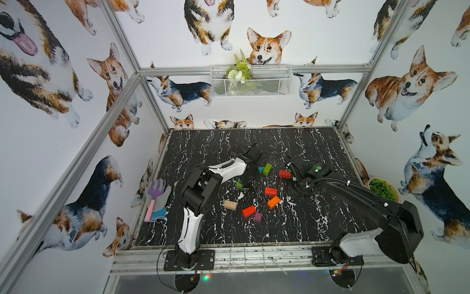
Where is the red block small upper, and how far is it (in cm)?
(284, 174), 99.3 cm
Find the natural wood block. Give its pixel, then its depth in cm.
(231, 205), 87.7 cm
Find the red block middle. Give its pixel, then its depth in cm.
(269, 191), 92.3 cm
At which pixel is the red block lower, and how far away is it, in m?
(248, 212), 0.856 m
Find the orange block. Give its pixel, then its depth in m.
(274, 202), 0.888 m
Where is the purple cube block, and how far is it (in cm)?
(258, 216), 86.2 cm
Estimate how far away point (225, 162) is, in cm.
66.2
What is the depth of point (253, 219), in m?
0.862
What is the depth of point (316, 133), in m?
1.224
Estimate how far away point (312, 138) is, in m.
1.191
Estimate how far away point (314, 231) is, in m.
0.829
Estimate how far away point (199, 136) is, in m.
1.213
